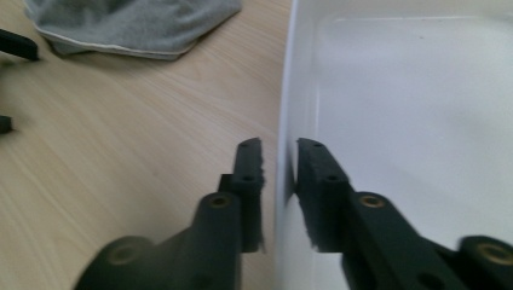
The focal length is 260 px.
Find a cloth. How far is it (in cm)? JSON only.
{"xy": [132, 23], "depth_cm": 23.7}
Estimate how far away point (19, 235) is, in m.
0.20
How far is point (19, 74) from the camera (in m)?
0.28
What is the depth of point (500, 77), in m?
0.20
